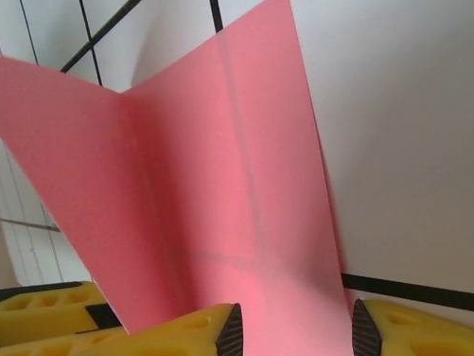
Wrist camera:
left/right distance from the fingertips to the pink paper at (182, 183)
Reply in plain English.
My estimate is 44 mm left.
The pink paper at (182, 183) is how far from the camera? Reply in plain English.
The depth is 143 mm.
Estimate the vertical offset, in the gripper's own frame, from the end-effector axis to the pink paper at (182, 183). Reply in plain English.
Go 9 mm up.
